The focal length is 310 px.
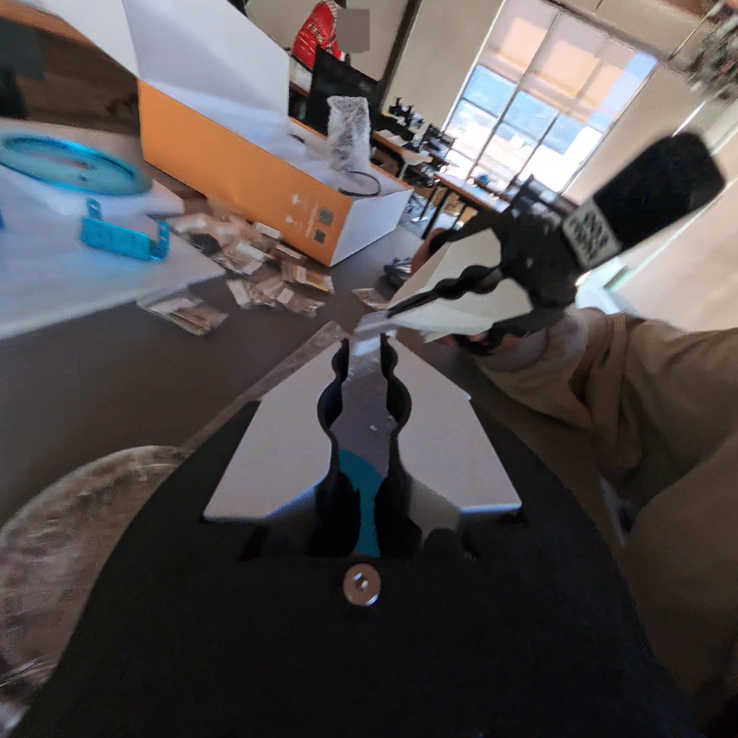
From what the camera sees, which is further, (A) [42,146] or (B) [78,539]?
(A) [42,146]

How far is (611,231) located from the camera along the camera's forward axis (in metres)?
0.196

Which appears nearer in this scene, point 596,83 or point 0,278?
point 0,278

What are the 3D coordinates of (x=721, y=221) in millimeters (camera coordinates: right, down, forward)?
(3273, -1369, 2876)

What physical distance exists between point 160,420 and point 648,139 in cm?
648.8

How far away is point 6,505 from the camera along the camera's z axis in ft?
0.424

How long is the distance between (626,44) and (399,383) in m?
6.733

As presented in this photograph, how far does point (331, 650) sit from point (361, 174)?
599 mm

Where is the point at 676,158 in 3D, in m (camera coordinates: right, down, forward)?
(0.154, -0.106, 0.155)

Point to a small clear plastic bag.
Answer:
(303, 359)

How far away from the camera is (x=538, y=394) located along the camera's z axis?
1.173 ft

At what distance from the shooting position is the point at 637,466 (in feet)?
1.203

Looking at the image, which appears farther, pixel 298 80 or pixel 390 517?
pixel 298 80

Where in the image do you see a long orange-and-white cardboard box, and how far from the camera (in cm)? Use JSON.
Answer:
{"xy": [240, 167], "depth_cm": 37.1}

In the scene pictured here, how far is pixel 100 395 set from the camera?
0.176m

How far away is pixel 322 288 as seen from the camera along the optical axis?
35.9 centimetres

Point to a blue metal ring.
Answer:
(72, 164)

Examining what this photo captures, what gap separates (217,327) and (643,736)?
276 millimetres

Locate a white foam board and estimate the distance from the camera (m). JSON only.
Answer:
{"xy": [60, 275], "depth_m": 0.218}

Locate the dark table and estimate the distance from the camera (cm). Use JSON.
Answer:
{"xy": [100, 379], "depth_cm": 18.2}

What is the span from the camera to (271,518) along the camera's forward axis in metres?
0.063

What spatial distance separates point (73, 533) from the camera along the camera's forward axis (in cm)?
12.4
